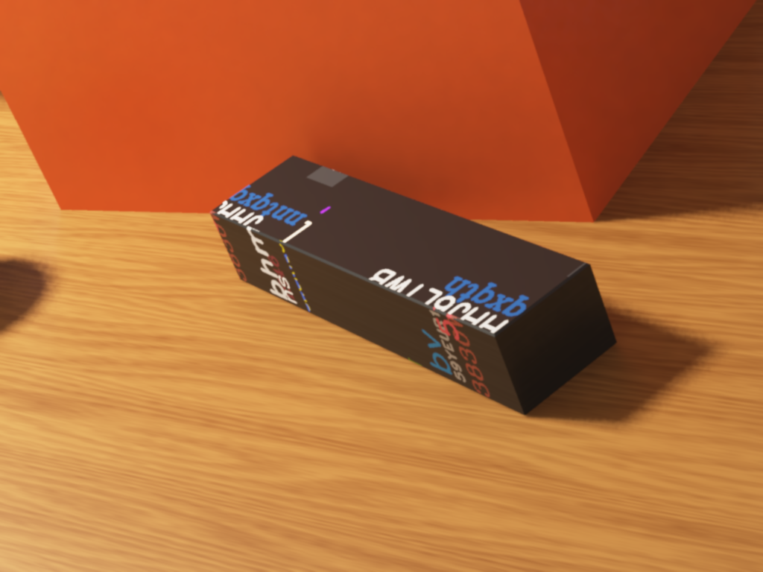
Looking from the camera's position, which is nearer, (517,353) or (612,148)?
(517,353)

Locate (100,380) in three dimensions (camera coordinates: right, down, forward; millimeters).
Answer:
(-116, 39, 798)

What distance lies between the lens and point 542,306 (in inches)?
26.35

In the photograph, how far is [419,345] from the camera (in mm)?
715

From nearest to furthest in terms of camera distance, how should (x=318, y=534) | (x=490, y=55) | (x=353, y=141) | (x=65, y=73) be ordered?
(x=318, y=534), (x=490, y=55), (x=353, y=141), (x=65, y=73)

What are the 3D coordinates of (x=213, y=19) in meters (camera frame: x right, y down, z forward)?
(-0.070, -0.112, 0.808)

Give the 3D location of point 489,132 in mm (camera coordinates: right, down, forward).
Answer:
(43, -61, 767)

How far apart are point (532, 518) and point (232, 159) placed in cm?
28.7

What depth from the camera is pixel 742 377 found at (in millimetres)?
655

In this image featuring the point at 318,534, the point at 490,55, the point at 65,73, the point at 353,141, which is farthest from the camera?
the point at 65,73

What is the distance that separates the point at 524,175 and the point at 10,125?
388 millimetres

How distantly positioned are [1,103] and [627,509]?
580 mm

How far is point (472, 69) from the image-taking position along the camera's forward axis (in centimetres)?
75.2

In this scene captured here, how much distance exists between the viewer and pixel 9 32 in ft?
2.893

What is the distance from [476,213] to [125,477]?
184mm

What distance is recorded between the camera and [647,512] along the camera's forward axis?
614 mm

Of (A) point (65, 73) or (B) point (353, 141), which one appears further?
(A) point (65, 73)

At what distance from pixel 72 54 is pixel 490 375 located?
11.50 inches

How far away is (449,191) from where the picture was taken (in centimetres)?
80.0

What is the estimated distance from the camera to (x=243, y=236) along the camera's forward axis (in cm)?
79.4

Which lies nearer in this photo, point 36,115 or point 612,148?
point 612,148

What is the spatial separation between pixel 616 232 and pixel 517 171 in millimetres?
48

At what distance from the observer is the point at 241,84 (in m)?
0.824
